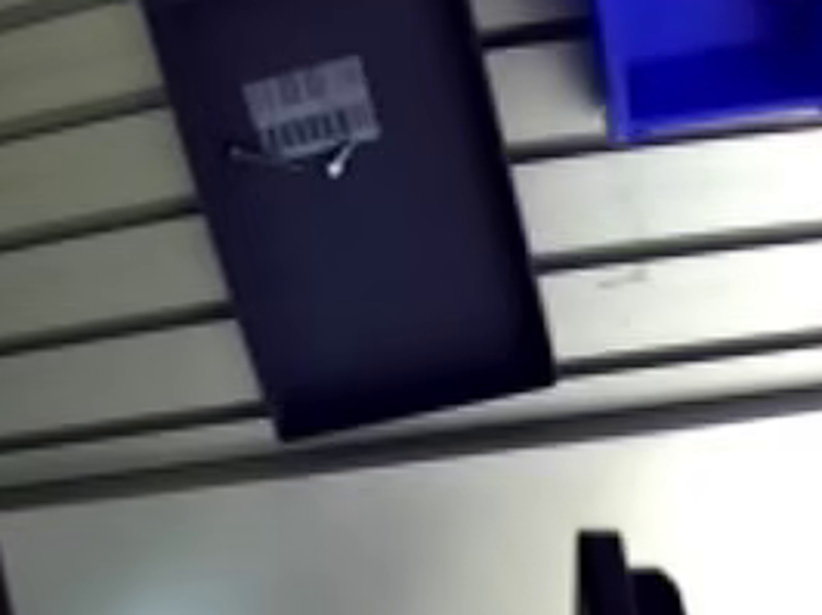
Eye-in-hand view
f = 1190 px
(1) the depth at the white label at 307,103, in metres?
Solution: 0.476
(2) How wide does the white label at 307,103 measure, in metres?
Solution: 0.048
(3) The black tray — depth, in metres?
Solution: 0.465
